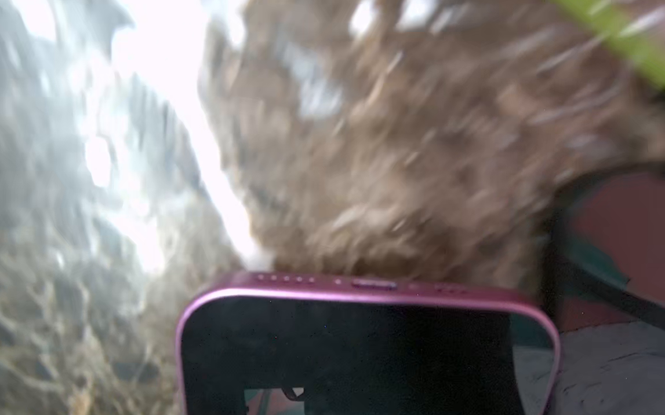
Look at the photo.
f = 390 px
**distance from camera to point [337, 79]? I need it in cm. Leave out the unit.**
7.9

**Does the gap between the lens and point [311, 380] exceed 4 centimeters? Reply YES or NO.**
YES

**What's the distance to point [475, 203] from the camera position? I need it in cm. Leave out the unit.**
8.7

**does point [383, 246] exceed 12 centimeters in distance from the camera
Reply YES or NO.**
NO

